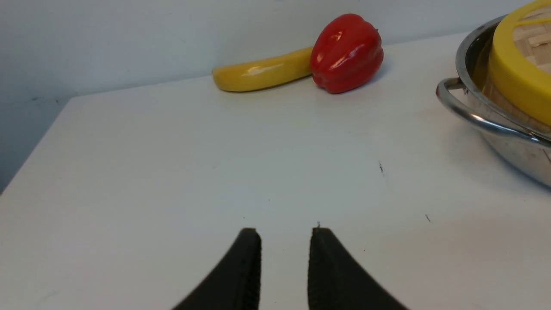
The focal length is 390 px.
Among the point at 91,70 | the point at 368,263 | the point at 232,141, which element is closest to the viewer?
the point at 368,263

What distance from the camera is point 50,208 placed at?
378 mm

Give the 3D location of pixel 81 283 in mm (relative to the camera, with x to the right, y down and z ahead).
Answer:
(-151, 95, 301)

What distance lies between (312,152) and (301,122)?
0.056 m

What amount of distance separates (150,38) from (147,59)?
0.032 metres

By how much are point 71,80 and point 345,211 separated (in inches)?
17.94

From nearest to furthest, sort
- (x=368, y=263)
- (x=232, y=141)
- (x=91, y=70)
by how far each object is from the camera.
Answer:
(x=368, y=263)
(x=232, y=141)
(x=91, y=70)

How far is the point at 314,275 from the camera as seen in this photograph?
103mm

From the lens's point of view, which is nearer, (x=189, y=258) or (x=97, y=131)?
(x=189, y=258)

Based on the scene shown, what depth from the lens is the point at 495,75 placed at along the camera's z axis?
0.314m

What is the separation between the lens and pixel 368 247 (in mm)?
289

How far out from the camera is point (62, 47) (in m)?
0.530

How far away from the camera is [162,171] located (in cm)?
39.8

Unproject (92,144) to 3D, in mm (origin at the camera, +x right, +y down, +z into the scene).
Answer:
(-217, -19, 458)

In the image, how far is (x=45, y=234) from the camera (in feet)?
1.145

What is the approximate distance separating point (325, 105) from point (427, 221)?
0.641ft

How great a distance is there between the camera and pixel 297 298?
26.5 cm

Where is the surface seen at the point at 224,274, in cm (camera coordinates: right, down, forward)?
(-1.2, 2.6, 8.7)

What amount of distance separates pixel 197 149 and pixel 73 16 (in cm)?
26.4

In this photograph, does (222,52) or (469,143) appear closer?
(469,143)

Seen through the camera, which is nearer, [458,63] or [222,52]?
[458,63]

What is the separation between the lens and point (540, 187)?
12.32 inches

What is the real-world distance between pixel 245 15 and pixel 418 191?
1.122 ft
